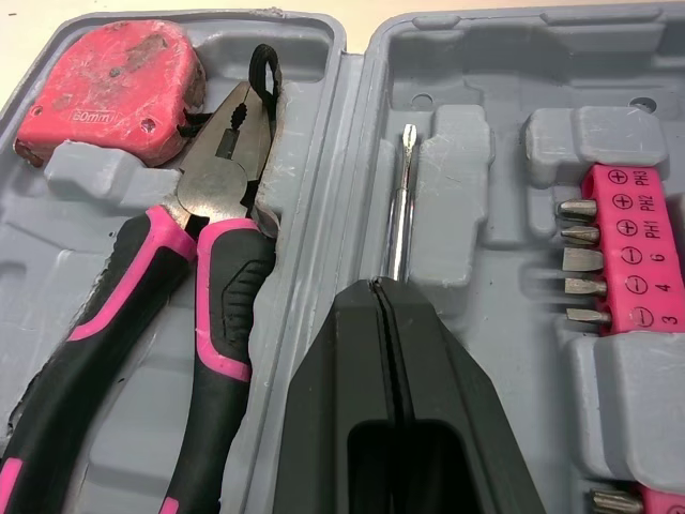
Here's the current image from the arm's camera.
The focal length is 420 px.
the spot at pixel (480, 86) camera distance - 146 millimetres
distance camera to the spot at pixel (60, 265) - 125 millimetres
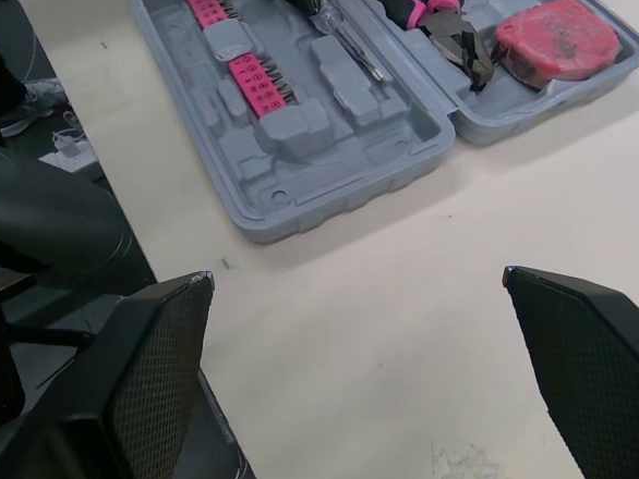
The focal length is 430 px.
the spot at pixel (437, 279) camera distance - 199 millimetres
distance camera to the spot at pixel (110, 154) - 236 millimetres
